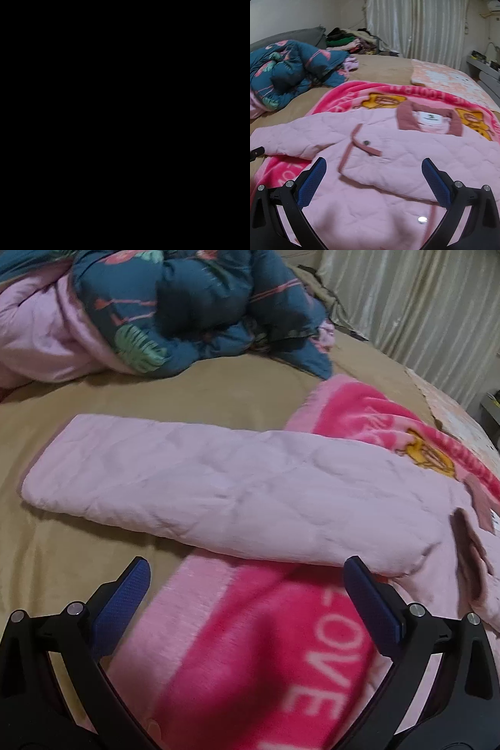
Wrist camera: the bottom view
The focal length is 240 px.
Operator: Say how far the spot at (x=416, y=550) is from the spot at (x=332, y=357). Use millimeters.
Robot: Estimated: 730 mm.
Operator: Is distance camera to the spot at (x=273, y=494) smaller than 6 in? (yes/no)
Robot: no
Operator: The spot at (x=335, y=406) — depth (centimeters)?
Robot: I'd say 37.0 cm.
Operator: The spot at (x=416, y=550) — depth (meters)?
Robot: Depth: 0.184 m.
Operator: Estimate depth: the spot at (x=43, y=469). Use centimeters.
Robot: I'd estimate 18.1 cm.
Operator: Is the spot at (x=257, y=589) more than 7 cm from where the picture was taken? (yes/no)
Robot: yes
